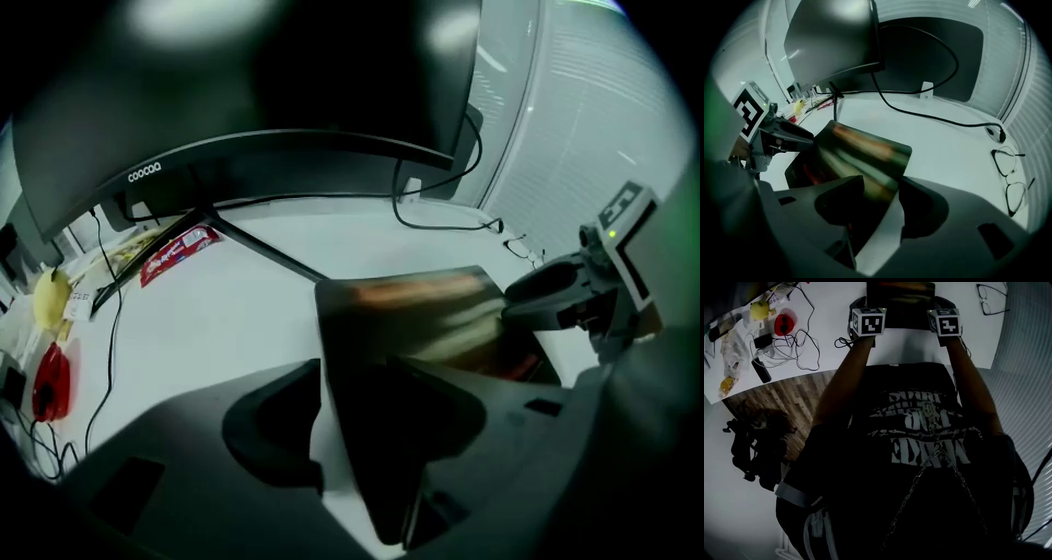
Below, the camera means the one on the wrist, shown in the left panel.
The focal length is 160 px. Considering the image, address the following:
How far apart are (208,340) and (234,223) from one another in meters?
0.18

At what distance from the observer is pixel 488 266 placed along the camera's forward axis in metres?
0.23

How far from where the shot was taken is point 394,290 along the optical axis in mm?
161

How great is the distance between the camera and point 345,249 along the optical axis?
0.650 ft

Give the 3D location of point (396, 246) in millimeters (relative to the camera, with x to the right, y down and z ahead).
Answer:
(61, -47, 220)

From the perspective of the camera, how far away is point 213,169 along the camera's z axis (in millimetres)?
185

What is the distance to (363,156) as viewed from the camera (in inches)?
10.13

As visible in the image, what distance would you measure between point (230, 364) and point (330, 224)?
0.21 m

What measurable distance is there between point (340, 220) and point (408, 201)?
19.2cm

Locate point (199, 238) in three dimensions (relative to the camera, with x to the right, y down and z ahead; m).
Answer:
(-0.186, -0.050, 0.157)

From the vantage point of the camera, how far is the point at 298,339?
118mm

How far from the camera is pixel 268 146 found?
10.2 centimetres

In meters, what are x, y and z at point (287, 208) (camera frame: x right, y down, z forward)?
(-0.107, -0.121, 0.256)

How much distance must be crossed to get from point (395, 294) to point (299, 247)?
12.2 cm

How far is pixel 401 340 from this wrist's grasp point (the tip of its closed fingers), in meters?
0.04

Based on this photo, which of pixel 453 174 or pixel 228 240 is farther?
pixel 453 174

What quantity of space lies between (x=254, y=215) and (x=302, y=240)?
106 millimetres

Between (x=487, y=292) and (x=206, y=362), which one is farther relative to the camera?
(x=487, y=292)

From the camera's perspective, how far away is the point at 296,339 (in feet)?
0.39

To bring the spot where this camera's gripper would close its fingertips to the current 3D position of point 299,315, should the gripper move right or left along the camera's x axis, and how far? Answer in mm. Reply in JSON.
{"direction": "left", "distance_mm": 51}

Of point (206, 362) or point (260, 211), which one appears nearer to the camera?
point (206, 362)

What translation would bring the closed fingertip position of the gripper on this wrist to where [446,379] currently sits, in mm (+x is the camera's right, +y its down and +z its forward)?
(30, -14, -55)

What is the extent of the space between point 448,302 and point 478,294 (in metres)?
0.06

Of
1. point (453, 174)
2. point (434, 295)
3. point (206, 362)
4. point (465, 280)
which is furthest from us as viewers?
point (453, 174)

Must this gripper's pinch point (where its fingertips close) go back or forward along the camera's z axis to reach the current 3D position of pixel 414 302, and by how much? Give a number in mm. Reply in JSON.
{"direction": "forward", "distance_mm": 44}

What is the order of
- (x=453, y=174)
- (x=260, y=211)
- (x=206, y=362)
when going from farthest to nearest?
(x=453, y=174), (x=260, y=211), (x=206, y=362)

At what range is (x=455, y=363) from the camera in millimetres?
123
